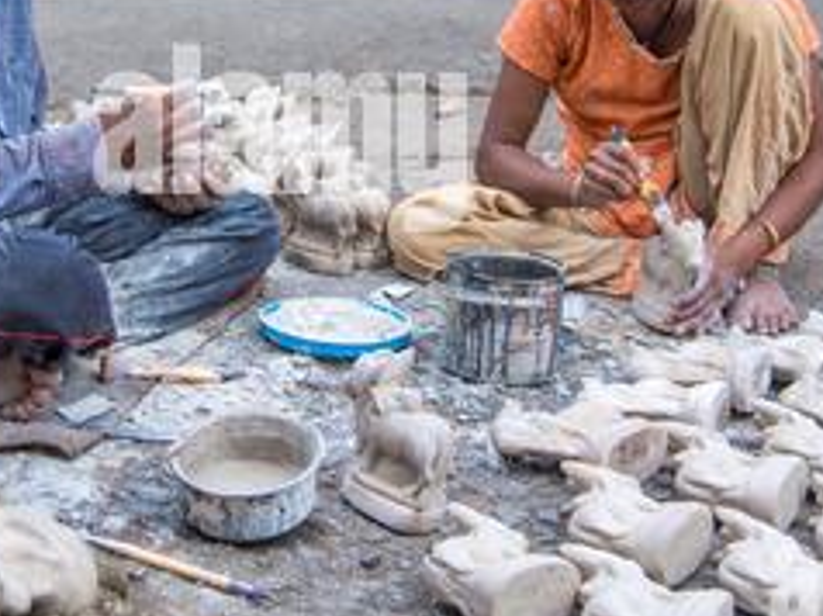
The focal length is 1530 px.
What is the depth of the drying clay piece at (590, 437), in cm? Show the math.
Opposite edges: (492, 423), (668, 450)
Real size ~ 31.7 cm
Apparent size = sqrt((668 - 492)**2 + (450 - 423)**2) = 178 px
Distance from the camera = focal length * real size / apparent size = 1530 * 31.7 / 178 = 272.5 cm
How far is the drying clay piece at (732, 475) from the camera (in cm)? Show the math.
Opposite edges: (673, 455), (805, 499)
Real size ~ 23.4 cm
Apparent size = sqrt((805 - 673)**2 + (499 - 455)**2) = 139 px
Distance from the camera = focal length * real size / apparent size = 1530 * 23.4 / 139 = 257.6 cm
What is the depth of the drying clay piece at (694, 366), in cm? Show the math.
Opposite edges: (631, 345), (770, 389)
Real size ~ 29.4 cm
Apparent size = sqrt((770 - 631)**2 + (389 - 345)**2) = 146 px
Distance from the camera = focal length * real size / apparent size = 1530 * 29.4 / 146 = 308.1 cm
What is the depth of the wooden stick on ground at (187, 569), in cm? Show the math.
Opposite edges: (84, 536), (265, 597)
Real size ~ 29.1 cm
Apparent size = sqrt((265 - 84)**2 + (597 - 536)**2) = 191 px
Distance from the camera = focal length * real size / apparent size = 1530 * 29.1 / 191 = 233.1 cm
